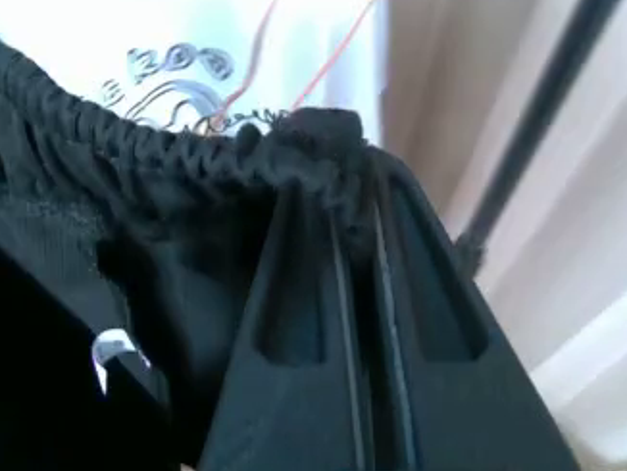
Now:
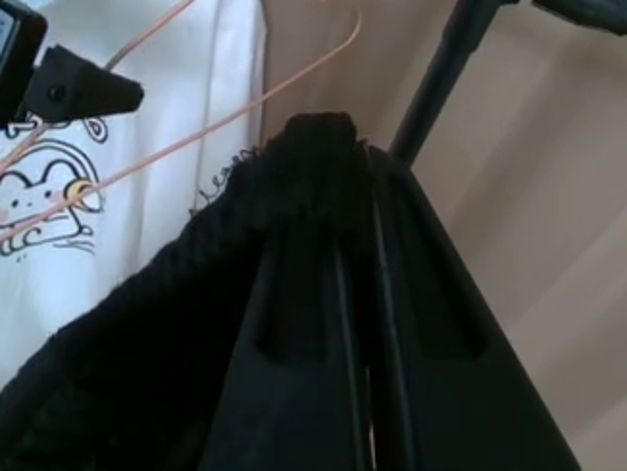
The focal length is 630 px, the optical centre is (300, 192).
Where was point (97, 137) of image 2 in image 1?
[217, 74]
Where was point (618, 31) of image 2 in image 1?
out of view
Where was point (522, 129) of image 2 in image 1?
out of view
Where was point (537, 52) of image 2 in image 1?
out of view
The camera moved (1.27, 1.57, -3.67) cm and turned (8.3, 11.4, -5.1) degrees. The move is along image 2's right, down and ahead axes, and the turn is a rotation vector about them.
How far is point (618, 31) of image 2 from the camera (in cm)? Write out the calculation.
In image 1: out of view, so can't triangulate
Depth ~ 31.7 cm
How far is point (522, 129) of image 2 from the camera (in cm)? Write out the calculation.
In image 1: out of view, so can't triangulate
Depth ~ 61.9 cm
